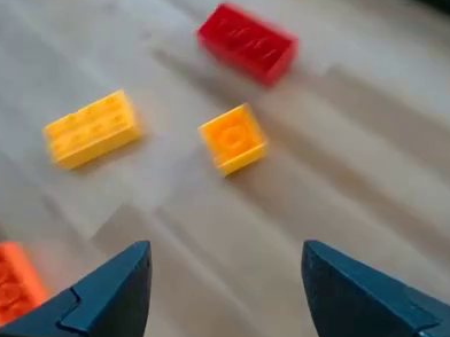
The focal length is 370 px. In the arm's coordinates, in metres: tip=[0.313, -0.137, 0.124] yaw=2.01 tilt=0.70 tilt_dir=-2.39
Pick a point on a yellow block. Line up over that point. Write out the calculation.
Yellow block: at (93, 130)
Going straight down, the gripper lands at: (265, 283)
Gap right in the image ≈ -0.113 m
Gap up in the image ≈ 0.105 m
Image right, in the arm's axes = (cos(yaw), sin(yaw)) = (cos(2.01), sin(2.01)) = (-0.425, 0.905)
Image up, in the arm's axes = (-sin(yaw), cos(yaw)) = (-0.905, -0.425)
Move = gap right × image right + gap up × image up = -0.113 × (-0.425, 0.905) + 0.105 × (-0.905, -0.425) = (-0.047, -0.147) m
New position = tip + move = (0.313, -0.137) + (-0.047, -0.147) = (0.266, -0.284) m
Distance to move = √((-0.047)² + (-0.147)²) = 0.154 m
Lined up before moving (within 0.02 m)? 0.154 ≥ 0.02, so no
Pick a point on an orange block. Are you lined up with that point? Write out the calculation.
Orange block: at (5, 280)
Going straight down, the gripper lands at: (265, 283)
Gap right in the image ≈ -0.169 m
Gap up in the image ≈ 0.002 m
Image right, in the arm's axes = (cos(yaw), sin(yaw)) = (cos(2.01), sin(2.01)) = (-0.425, 0.905)
Image up, in the arm's axes = (-sin(yaw), cos(yaw)) = (-0.905, -0.425)
Move = gap right × image right + gap up × image up = -0.169 × (-0.425, 0.905) + 0.002 × (-0.905, -0.425) = (0.070, -0.154) m
New position = tip + move = (0.313, -0.137) + (0.070, -0.154) = (0.383, -0.291) m
Distance to move = √(0.070² + (-0.154)²) = 0.169 m
Lined up (within 0.02 m)? 0.169 ≥ 0.02, so no
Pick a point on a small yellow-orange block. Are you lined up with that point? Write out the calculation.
Small yellow-orange block: at (231, 139)
Going straight down, the gripper lands at: (265, 283)
Gap right in the image ≈ -0.016 m
Gap up in the image ≈ 0.089 m
Image right, in the arm's axes = (cos(yaw), sin(yaw)) = (cos(2.01), sin(2.01)) = (-0.425, 0.905)
Image up, in the arm's axes = (-sin(yaw), cos(yaw)) = (-0.905, -0.425)
Move = gap right × image right + gap up × image up = -0.016 × (-0.425, 0.905) + 0.089 × (-0.905, -0.425) = (-0.074, -0.052) m
New position = tip + move = (0.313, -0.137) + (-0.074, -0.052) = (0.239, -0.189) m
Distance to move = √((-0.074)² + (-0.052)²) = 0.090 m
Lined up (within 0.02 m)? 0.090 ≥ 0.02, so no
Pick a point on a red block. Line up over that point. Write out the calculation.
Red block: at (248, 41)
Going straight down, the gripper lands at: (265, 283)
Gap right in the image ≈ -0.002 m
Gap up in the image ≈ 0.160 m
Image right, in the arm's axes = (cos(yaw), sin(yaw)) = (cos(2.01), sin(2.01)) = (-0.425, 0.905)
Image up, in the arm's axes = (-sin(yaw), cos(yaw)) = (-0.905, -0.425)
Move = gap right × image right + gap up × image up = -0.002 × (-0.425, 0.905) + 0.160 × (-0.905, -0.425) = (-0.144, -0.070) m
New position = tip + move = (0.313, -0.137) + (-0.144, -0.070) = (0.169, -0.207) m
Distance to move = √((-0.144)² + (-0.070)²) = 0.160 m
Lined up before moving (within 0.02 m)? 0.160 ≥ 0.02, so no
